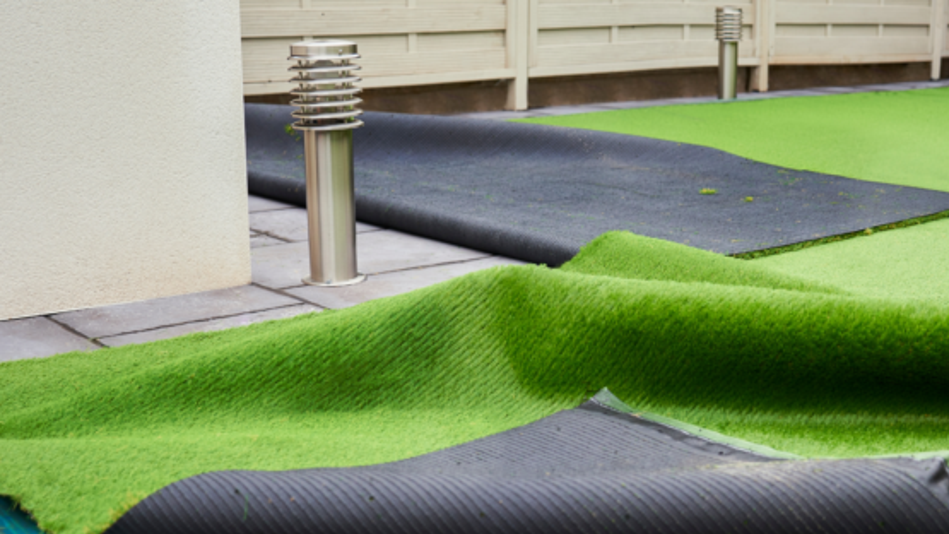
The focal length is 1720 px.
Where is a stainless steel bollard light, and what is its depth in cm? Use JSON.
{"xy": [329, 154], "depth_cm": 320.0}
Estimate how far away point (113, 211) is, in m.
2.968
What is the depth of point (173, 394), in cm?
238.9
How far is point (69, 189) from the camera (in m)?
2.906
